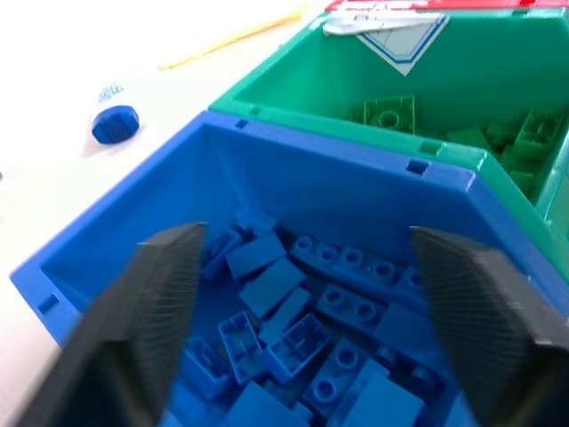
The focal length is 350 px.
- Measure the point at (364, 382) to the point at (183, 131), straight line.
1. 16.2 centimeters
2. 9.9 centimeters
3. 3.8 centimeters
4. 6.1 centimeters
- 1
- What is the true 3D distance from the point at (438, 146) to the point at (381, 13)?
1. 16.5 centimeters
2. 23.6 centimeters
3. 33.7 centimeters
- 1
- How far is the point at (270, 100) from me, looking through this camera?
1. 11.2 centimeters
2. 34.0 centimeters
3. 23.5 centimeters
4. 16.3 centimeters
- 3
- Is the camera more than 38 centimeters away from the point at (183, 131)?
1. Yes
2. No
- 2
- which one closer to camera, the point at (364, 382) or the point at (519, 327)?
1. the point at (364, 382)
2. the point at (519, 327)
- 2
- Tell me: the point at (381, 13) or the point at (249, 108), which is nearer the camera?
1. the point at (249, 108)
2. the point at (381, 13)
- 1
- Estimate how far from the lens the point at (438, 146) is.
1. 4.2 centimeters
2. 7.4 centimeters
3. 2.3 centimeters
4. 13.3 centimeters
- 4
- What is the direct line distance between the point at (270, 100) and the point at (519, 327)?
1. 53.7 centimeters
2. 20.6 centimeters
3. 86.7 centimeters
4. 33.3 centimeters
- 2
